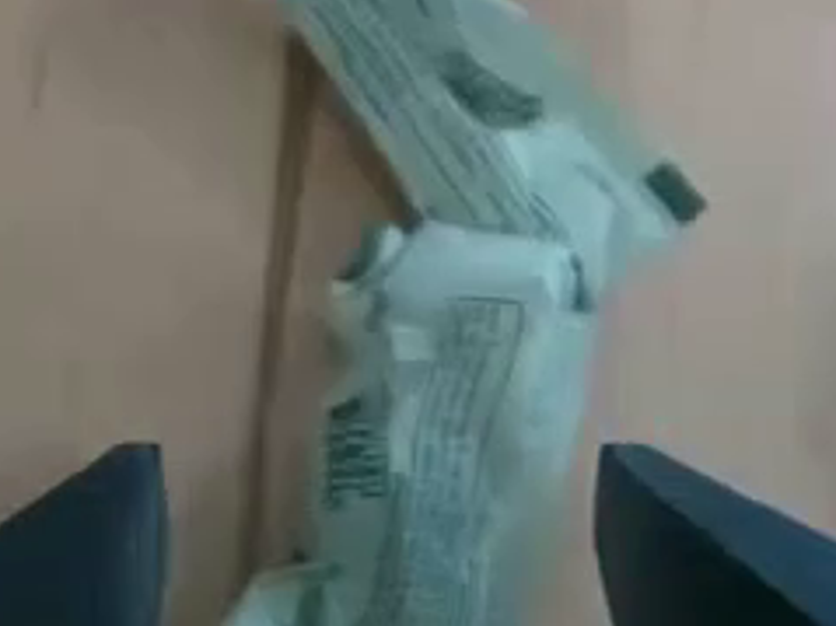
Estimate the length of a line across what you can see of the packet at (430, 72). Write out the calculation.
True size ≈ 2.0 cm
Endpoints: (361, 123), (519, 8)
Apparent size = √((519 - 361)² + (123 - 8)²) = 195 px
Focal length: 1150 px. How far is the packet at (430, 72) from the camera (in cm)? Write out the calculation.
Depth = focal length · true size / apparent size = 1150 · 2.0 / 195 = 11.8 cm
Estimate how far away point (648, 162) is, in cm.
12.4
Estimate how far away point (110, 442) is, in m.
0.110
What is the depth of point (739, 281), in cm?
13.3
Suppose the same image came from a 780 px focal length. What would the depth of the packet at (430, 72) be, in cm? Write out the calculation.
Depth = focal length · true size / apparent size = 780 · 2.0 / 195 = 8.0 cm
